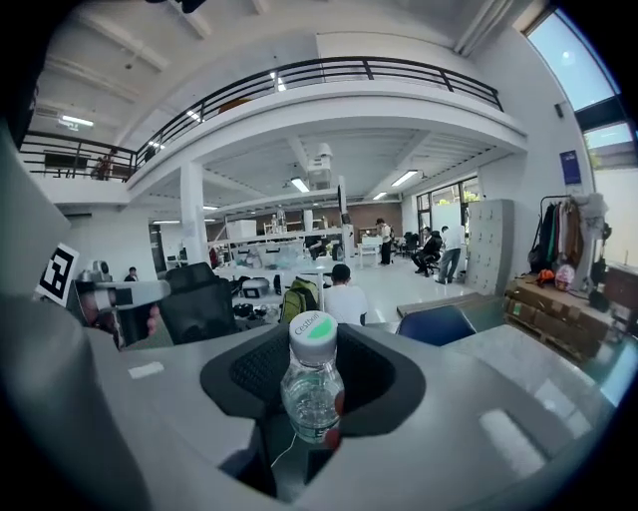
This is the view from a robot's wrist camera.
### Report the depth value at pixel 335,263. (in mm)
1775 mm

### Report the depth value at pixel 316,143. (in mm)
2186 mm

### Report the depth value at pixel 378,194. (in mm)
4850 mm

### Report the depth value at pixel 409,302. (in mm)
2346 mm

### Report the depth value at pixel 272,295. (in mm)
1875 mm

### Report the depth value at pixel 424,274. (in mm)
3500 mm

